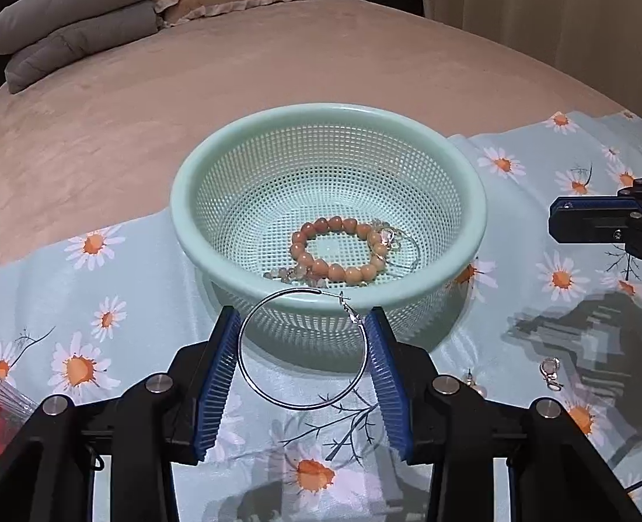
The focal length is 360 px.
What depth would a depth sensor at the camera report for pixel (x=160, y=365)?
A. 10.6 cm
B. 5.2 cm
C. 21.9 cm
Answer:
C.
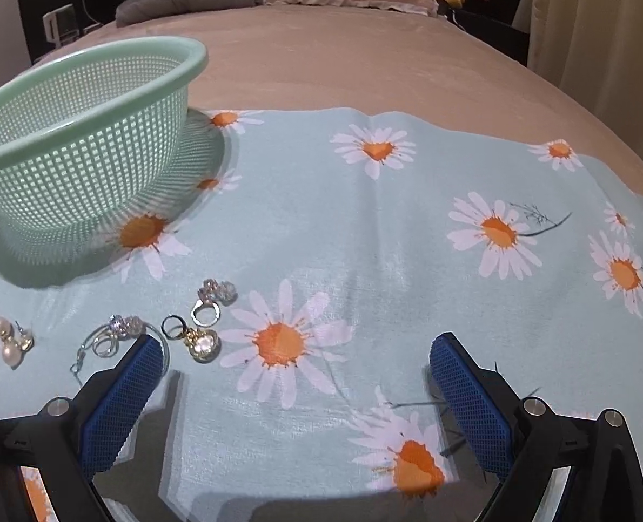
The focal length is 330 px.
What depth would a depth sensor at the camera report for pixel (x=350, y=50)?
A. 9.6 cm
B. 41.8 cm
C. 20.0 cm
D. 4.6 cm
Answer:
B.
